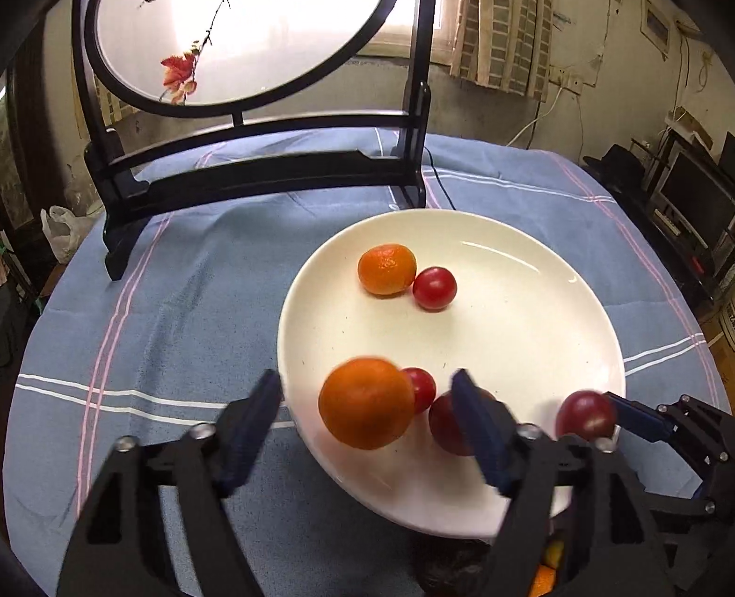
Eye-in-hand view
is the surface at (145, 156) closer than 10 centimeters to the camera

Nope.

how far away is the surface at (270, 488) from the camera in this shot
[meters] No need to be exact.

0.13 meters.

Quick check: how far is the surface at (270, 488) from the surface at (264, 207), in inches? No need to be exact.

10 inches.

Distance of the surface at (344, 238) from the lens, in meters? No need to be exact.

0.22 meters.

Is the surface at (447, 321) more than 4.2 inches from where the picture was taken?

Yep.

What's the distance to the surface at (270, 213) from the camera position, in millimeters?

287 millimeters.

